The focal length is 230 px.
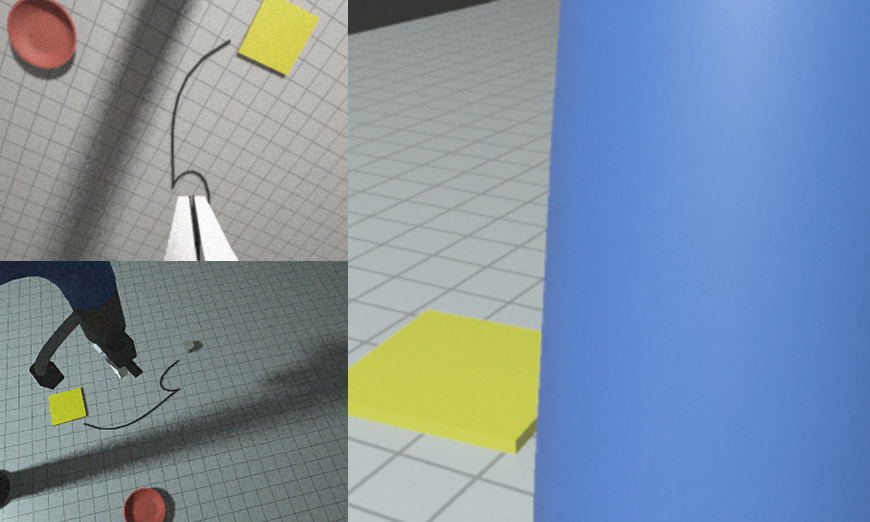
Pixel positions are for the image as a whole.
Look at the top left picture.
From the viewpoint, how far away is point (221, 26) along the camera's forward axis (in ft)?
1.08

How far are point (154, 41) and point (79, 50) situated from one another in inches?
4.25

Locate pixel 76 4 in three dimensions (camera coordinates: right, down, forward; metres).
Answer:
(-0.133, -0.170, 0.313)

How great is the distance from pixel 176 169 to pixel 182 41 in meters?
0.21

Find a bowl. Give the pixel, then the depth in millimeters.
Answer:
(42, 31), 318 millimeters

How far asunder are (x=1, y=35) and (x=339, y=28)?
0.48 metres

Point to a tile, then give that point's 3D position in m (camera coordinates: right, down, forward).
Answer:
(277, 33), at (0.147, -0.137, 0.331)

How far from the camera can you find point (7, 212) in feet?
1.37

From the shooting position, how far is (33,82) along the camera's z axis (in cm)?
34.4

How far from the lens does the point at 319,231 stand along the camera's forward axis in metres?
0.46

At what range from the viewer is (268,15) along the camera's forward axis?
0.32m

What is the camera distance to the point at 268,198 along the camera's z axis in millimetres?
430

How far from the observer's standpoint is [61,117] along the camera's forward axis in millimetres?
363

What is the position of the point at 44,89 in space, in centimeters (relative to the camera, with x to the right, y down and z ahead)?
(-19.6, -6.2, 34.8)

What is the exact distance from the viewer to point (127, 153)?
388 millimetres
